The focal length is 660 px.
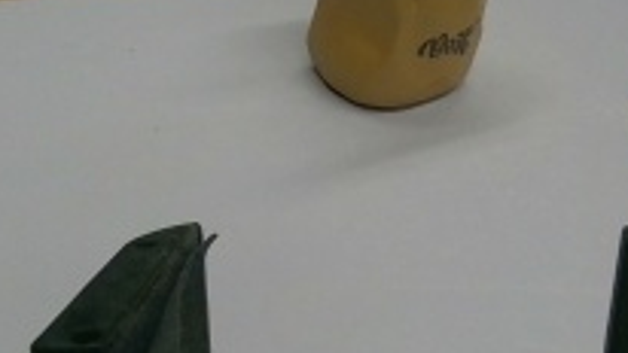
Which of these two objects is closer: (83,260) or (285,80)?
(83,260)

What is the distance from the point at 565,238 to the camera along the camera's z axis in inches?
10.26

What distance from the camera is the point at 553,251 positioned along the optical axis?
0.835 feet

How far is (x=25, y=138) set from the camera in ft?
0.92

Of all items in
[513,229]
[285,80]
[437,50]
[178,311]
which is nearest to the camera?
[178,311]

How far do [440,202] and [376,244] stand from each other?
0.04 meters

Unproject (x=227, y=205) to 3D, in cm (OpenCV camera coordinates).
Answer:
(-3.3, 1.2, 25.9)

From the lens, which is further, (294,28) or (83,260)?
(294,28)

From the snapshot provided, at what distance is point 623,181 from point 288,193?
0.508ft

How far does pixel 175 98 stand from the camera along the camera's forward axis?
0.32 meters

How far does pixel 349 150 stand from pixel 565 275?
0.349 ft

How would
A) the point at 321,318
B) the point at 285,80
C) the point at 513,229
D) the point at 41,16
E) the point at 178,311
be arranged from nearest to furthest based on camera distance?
the point at 178,311, the point at 321,318, the point at 513,229, the point at 285,80, the point at 41,16

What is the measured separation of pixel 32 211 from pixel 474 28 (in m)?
0.21

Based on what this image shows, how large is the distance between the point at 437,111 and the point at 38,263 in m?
0.20

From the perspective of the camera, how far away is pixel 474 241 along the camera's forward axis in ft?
0.83

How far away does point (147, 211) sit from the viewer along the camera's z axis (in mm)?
251

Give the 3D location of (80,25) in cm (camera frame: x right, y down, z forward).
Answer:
(-12.2, -7.8, 36.2)

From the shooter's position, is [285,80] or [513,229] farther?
[285,80]

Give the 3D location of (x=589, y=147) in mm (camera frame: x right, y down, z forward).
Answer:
(133, -14, 316)

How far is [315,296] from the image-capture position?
22.5 centimetres

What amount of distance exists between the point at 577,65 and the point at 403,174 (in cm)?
16.4

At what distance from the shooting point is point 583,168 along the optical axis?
0.30 metres

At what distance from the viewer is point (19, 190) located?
25.5 centimetres
